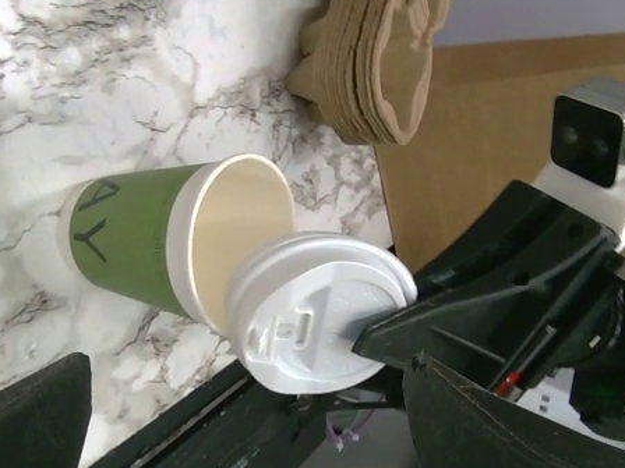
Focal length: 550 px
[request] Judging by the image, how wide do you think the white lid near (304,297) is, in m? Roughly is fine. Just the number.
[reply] 0.07
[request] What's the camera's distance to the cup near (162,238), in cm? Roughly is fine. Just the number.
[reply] 24
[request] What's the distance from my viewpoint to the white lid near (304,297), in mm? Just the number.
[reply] 232
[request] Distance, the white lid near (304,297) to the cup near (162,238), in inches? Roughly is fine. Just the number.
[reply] 3
